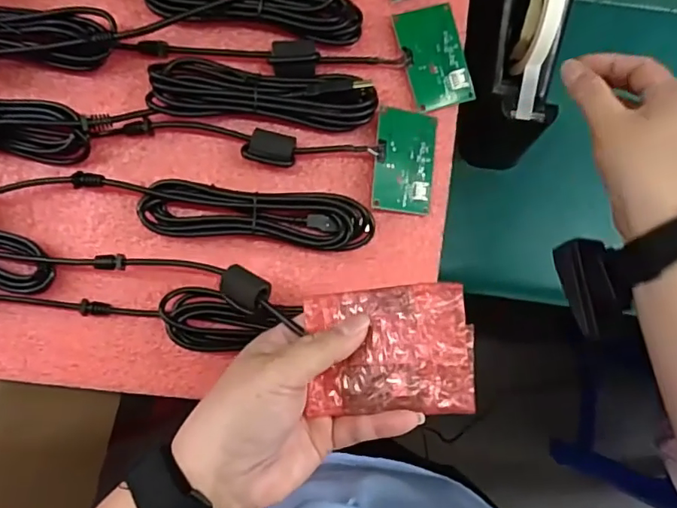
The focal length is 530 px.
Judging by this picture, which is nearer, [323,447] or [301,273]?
[323,447]

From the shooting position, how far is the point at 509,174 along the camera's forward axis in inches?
23.43

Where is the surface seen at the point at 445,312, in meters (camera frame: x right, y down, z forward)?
(0.058, 0.032, 0.290)

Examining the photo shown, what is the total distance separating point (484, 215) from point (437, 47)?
26.3cm

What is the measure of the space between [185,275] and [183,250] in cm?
1.7

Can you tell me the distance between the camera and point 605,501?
1.237 m

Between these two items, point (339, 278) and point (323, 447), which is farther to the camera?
point (339, 278)

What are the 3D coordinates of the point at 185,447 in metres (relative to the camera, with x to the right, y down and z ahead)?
(-0.076, 0.097, 0.260)

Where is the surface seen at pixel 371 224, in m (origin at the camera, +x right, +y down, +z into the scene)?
(0.023, -0.020, 0.372)

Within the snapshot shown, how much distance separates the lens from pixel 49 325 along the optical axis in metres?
0.361

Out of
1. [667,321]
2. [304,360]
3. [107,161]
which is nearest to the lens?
[304,360]

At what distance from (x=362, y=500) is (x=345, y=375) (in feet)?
0.382

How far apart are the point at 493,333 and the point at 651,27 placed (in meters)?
0.831

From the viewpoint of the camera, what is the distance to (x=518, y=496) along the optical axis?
127.6cm

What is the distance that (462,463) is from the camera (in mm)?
1271

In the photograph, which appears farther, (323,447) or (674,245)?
(674,245)

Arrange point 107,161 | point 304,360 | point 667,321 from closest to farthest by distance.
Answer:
1. point 304,360
2. point 667,321
3. point 107,161

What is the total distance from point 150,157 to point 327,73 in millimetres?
137

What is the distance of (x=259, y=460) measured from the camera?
25.9 centimetres

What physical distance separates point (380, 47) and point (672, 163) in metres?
0.204

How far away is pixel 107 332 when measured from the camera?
36.3cm

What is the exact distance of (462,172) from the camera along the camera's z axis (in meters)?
0.601

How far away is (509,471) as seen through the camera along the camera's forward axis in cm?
127.7
